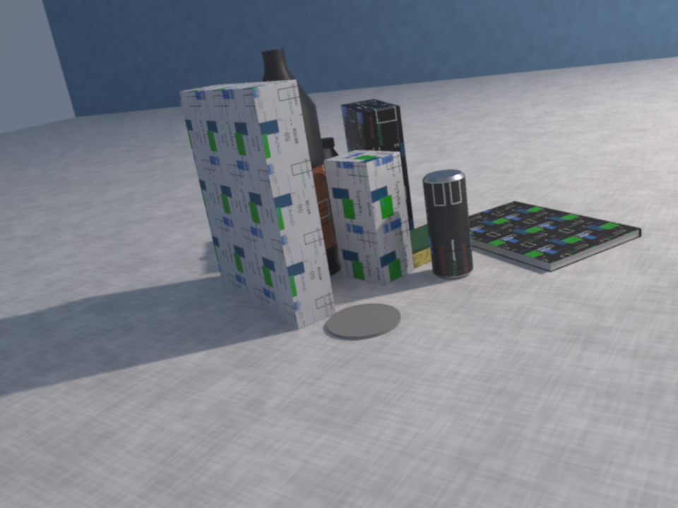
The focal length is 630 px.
lens-to-box seen at 370,215 distance - 0.799 m
the box seen at 370,215 to point 292,303 straight line - 0.157 m
Euclidean point 503,199–the book seen at 545,235 - 0.251 m
distance from camera to the book seen at 545,235 - 0.875 m
point 292,303 camera range - 0.731 m
